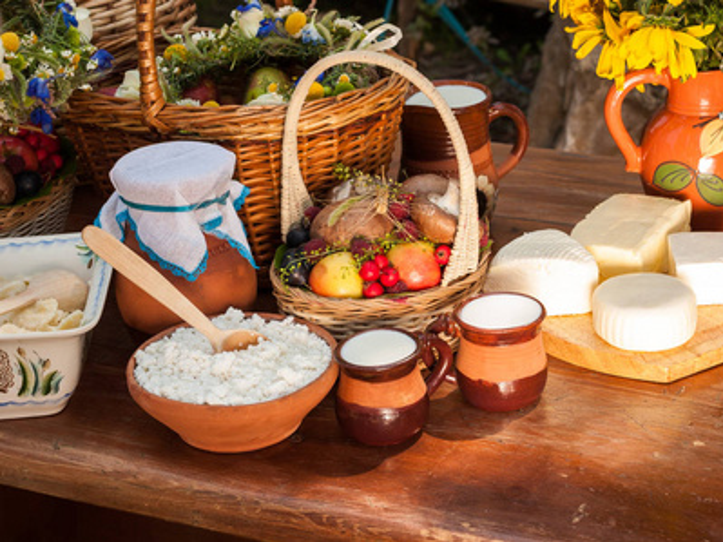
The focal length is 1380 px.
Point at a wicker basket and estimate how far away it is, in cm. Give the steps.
Location: (412, 301)
Edge pixels: (357, 51), (401, 327)
Size in the image = sqrt((401 - 357)^2 + (327 - 51)^2) = 279 px
Actual size: about 27.7 cm
Depth = focal length * actual size / size in the image = 1380 * 27.7 / 279 = 137.0 cm
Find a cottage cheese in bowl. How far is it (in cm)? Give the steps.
Location: (234, 381)
Edge pixels: (131, 394), (337, 370)
Size in the image = sqrt((337 - 131)^2 + (394 - 370)^2) = 207 px
Actual size: about 18.8 cm
Depth = focal length * actual size / size in the image = 1380 * 18.8 / 207 = 125.3 cm
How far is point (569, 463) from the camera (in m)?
1.277
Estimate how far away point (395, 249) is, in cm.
138.9
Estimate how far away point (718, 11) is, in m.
1.458
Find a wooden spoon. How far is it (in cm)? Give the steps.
Location: (165, 290)
Edge pixels: (82, 231), (243, 348)
Size in the image = sqrt((243 - 82)^2 + (348 - 231)^2) = 199 px
Actual size: about 18.7 cm
Depth = focal length * actual size / size in the image = 1380 * 18.7 / 199 = 129.7 cm
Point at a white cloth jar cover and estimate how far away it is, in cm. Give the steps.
Location: (176, 203)
Edge pixels: (111, 180), (241, 223)
Size in the image = sqrt((241 - 111)^2 + (223 - 180)^2) = 137 px
Actual size: about 13.5 cm
Depth = focal length * actual size / size in the image = 1380 * 13.5 / 137 = 136.0 cm
